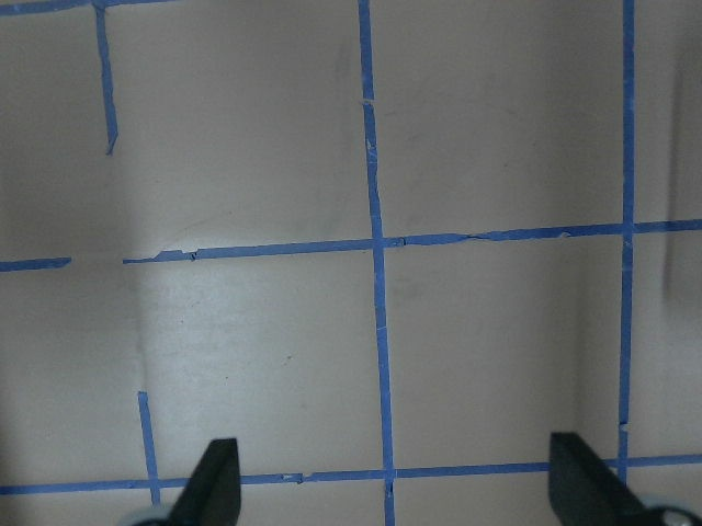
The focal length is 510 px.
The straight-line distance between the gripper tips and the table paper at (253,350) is 368 mm.
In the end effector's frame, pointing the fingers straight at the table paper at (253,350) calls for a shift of 112 mm left and 68 mm down.
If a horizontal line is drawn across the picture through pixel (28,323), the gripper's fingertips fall below it.
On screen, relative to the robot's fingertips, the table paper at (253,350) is higher.
